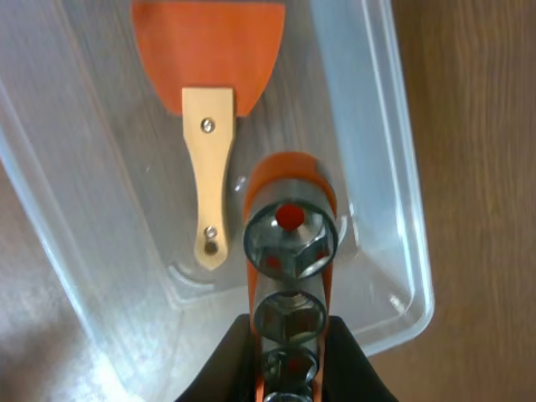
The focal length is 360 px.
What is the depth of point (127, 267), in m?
0.284
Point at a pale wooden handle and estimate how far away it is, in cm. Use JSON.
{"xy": [208, 102], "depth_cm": 24.1}
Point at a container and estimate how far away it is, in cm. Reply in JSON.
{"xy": [84, 132], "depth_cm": 25.6}
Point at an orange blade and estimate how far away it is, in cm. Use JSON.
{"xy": [208, 40], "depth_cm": 23.6}
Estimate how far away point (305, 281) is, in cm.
6.7
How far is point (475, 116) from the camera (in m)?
0.292
